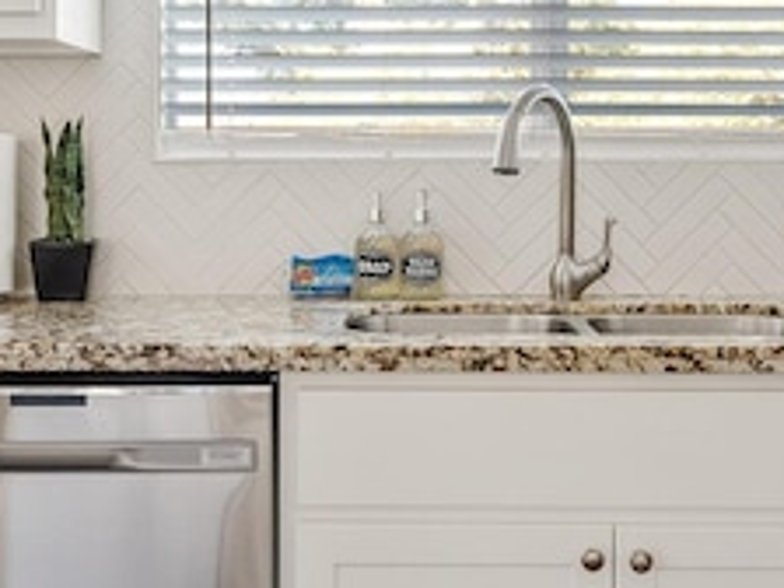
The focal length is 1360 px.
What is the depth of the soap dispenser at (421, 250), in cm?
242.4
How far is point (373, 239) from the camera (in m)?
2.404
